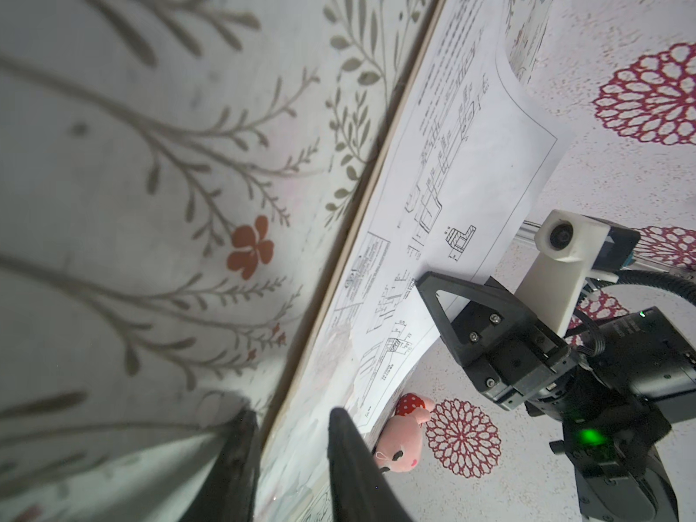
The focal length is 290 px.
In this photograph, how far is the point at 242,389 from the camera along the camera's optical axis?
0.081 meters

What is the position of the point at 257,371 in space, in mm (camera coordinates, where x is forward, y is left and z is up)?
(85, 28, -31)

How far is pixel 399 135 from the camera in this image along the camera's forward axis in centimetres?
10.8

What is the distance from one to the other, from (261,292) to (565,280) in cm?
25.2

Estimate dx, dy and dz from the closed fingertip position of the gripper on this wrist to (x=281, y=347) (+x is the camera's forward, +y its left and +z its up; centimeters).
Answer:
(0.0, 0.5, 2.4)

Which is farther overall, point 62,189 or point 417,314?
point 417,314

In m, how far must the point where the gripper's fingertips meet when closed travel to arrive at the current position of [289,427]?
0.037

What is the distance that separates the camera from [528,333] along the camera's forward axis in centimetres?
25.2

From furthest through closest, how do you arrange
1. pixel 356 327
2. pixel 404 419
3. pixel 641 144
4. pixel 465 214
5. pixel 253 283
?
pixel 404 419 > pixel 641 144 > pixel 465 214 > pixel 356 327 > pixel 253 283

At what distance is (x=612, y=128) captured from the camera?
495 mm

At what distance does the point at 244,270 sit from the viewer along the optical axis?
63mm

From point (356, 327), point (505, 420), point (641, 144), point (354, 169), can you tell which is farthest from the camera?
point (505, 420)

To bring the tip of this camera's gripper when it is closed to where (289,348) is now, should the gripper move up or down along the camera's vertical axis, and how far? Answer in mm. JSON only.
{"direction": "up", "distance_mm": 22}

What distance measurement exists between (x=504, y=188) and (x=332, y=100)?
220 millimetres

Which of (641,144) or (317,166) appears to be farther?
(641,144)

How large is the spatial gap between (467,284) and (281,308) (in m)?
0.195

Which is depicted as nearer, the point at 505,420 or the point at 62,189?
the point at 62,189

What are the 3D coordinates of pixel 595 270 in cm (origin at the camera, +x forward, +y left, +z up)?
(24.2, -17.2, -0.6)

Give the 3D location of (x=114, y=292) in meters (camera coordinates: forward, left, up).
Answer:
(0.038, 0.035, -0.004)

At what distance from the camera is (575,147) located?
552 millimetres

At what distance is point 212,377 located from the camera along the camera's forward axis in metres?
0.066

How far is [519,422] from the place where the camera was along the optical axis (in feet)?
2.587

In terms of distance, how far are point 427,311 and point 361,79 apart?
22.6 cm

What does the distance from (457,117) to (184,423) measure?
168 mm

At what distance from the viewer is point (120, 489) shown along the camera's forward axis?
0.053m

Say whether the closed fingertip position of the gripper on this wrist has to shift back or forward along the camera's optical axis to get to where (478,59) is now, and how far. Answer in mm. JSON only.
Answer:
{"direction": "forward", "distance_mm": 60}

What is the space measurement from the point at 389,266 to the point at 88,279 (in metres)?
0.135
